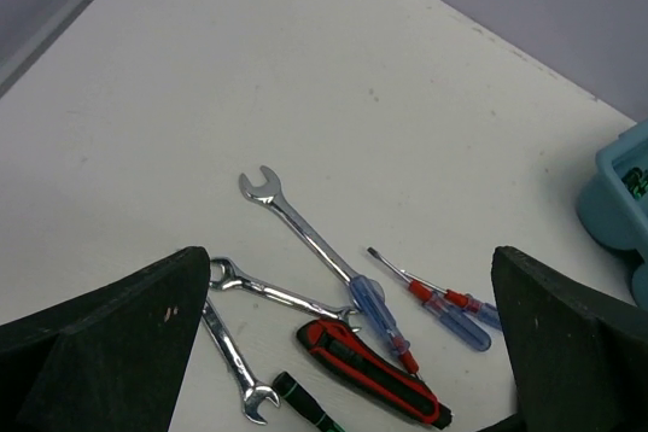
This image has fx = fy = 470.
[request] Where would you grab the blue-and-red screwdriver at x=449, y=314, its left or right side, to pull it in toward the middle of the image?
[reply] left
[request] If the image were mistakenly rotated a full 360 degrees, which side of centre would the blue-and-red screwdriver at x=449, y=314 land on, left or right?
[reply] right
